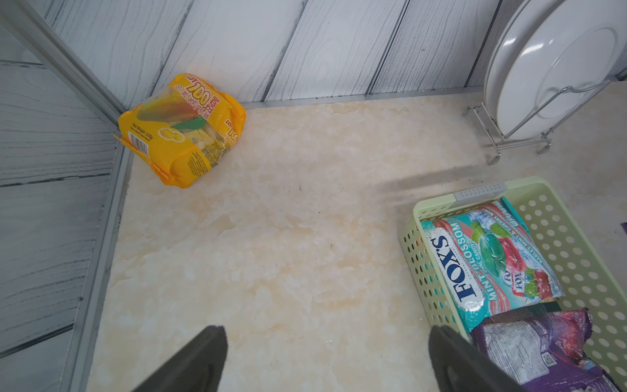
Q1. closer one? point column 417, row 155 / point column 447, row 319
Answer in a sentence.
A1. Point column 447, row 319 is closest.

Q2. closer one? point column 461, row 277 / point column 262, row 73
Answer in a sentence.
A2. Point column 461, row 277 is closest.

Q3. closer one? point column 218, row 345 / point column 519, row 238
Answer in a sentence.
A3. Point column 218, row 345 is closest.

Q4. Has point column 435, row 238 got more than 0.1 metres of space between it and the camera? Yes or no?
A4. yes

